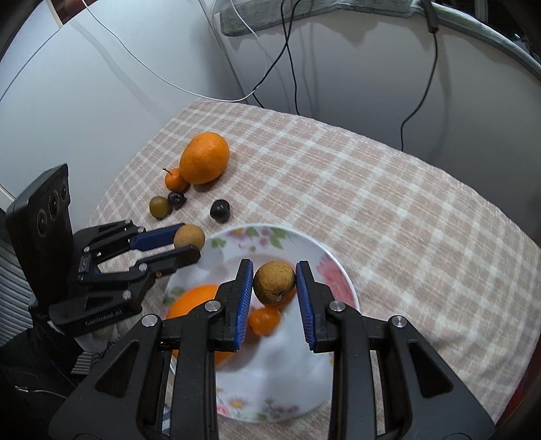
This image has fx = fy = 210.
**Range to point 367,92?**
31.8 centimeters

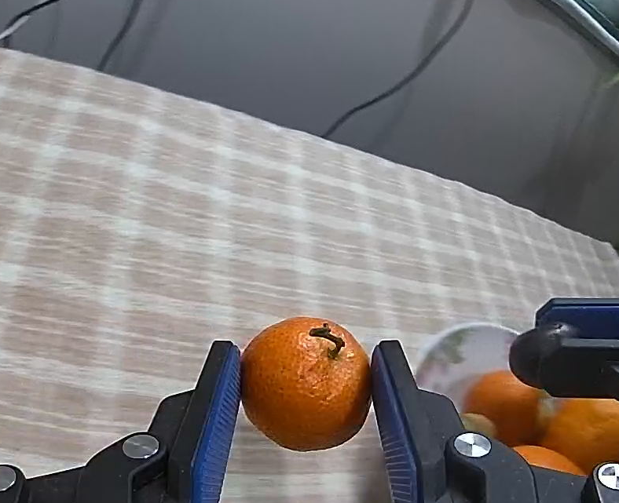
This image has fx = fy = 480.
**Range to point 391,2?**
41.4 centimeters

